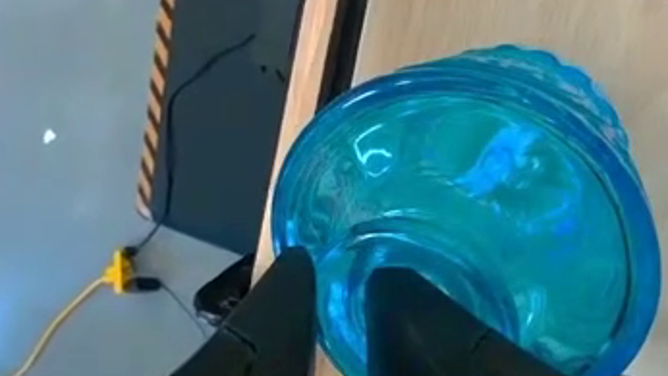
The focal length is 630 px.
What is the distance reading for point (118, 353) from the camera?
5.303 ft

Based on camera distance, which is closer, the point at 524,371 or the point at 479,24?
the point at 524,371

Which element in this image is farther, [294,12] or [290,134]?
[294,12]

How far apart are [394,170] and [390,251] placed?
1.4 cm

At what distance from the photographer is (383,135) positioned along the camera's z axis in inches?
4.31

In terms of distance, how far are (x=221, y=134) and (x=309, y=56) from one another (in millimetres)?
1006

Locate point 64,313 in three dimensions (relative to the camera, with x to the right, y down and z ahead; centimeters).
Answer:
(-73.4, 34.2, 165.8)

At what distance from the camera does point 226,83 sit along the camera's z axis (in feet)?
4.274

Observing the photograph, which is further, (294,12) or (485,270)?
(294,12)

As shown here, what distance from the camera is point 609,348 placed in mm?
108

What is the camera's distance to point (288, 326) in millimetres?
76

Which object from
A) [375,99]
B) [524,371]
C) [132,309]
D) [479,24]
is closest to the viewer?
[524,371]

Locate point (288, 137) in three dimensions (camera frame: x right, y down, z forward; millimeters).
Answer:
(-28, -30, 375)

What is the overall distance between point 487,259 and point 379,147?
2.6 centimetres

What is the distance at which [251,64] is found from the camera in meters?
1.269

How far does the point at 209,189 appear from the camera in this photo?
4.528ft

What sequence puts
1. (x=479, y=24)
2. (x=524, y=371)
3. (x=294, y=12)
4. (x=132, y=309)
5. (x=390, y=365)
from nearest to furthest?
(x=524, y=371) < (x=390, y=365) < (x=479, y=24) < (x=294, y=12) < (x=132, y=309)

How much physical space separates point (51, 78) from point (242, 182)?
586 millimetres

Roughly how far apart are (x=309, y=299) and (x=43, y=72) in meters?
1.618

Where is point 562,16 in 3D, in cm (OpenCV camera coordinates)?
(6.4, -4.9, 18.0)

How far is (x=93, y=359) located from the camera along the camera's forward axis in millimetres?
1656

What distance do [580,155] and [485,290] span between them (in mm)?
27

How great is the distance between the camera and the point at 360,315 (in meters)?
0.102
